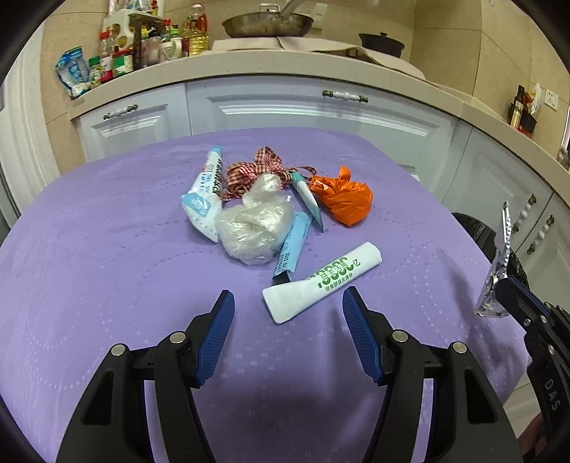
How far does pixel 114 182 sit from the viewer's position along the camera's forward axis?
243mm

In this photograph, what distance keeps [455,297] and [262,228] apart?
0.171 metres

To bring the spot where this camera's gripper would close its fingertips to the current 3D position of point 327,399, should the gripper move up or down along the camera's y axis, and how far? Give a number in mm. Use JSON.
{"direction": "down", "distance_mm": 54}

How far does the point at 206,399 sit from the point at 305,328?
7.5cm

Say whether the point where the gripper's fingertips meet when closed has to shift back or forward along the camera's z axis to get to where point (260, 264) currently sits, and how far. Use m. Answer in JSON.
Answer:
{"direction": "forward", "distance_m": 0.030}

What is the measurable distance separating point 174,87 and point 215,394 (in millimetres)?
589

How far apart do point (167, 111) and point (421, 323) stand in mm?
633

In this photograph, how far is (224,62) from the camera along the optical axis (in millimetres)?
356

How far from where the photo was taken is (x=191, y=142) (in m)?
0.336

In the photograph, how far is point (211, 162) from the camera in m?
0.213

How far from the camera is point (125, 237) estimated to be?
16.9cm

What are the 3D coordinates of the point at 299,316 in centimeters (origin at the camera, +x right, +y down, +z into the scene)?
(0.7, 4.9, 13.3)

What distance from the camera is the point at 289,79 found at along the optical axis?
413 millimetres

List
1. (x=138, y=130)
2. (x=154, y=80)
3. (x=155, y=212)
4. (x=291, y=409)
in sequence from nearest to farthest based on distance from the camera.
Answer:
(x=291, y=409), (x=155, y=212), (x=154, y=80), (x=138, y=130)

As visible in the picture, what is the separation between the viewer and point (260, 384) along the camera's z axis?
10.1cm

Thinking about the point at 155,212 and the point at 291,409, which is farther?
the point at 155,212

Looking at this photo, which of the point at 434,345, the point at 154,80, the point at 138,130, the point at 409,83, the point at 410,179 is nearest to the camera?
the point at 434,345

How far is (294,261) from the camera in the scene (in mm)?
143

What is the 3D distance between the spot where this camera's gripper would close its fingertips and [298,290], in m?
0.008

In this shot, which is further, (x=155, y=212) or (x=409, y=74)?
(x=409, y=74)

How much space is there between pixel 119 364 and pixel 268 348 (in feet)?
0.274

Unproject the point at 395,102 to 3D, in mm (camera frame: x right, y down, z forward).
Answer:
(291, -369, 453)

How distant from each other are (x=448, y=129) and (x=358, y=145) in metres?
0.449

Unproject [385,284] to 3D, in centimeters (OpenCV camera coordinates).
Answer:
(7.4, 3.4, 15.3)

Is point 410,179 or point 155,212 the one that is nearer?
point 155,212

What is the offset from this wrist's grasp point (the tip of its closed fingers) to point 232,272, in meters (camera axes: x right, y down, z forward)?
(-0.040, -0.011, 0.023)

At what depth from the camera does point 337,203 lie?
0.190m
